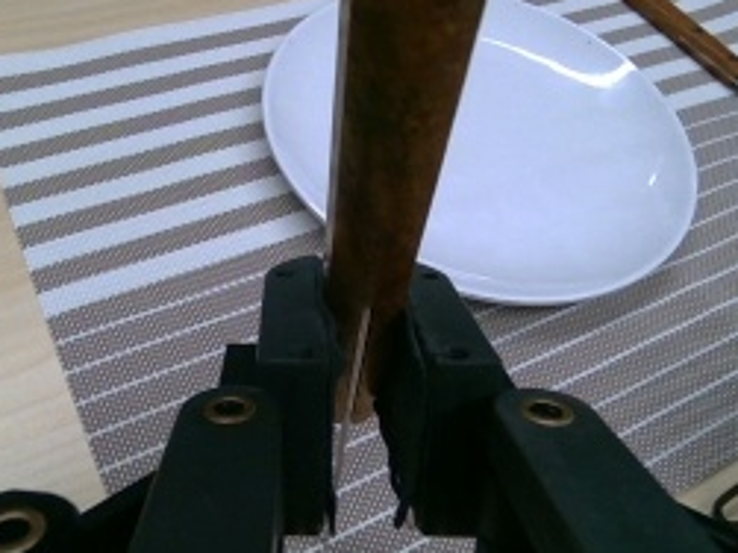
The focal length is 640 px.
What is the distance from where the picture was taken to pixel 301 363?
0.249 feet

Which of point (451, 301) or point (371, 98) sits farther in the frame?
point (451, 301)

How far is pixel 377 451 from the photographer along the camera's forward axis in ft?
0.729

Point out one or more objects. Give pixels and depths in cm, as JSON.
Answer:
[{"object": "woven placemat", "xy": [119, 239], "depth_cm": 24.9}]

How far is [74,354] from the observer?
219mm

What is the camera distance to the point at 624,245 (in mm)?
283

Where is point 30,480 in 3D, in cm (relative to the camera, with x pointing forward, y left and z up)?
(19.3, 10.9, -6.6)

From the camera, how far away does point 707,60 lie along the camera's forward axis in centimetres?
38.3

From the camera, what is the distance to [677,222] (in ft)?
0.949

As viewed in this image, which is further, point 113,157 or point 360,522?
point 113,157

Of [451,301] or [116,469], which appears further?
[116,469]

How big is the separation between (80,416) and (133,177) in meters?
0.108

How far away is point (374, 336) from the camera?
9.4cm

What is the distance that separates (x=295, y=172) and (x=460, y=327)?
18.8 centimetres

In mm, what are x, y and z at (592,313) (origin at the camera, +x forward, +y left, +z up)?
(274, -91, -15)

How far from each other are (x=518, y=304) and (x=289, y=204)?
103mm

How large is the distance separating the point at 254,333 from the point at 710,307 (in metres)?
0.195

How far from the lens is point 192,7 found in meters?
0.339
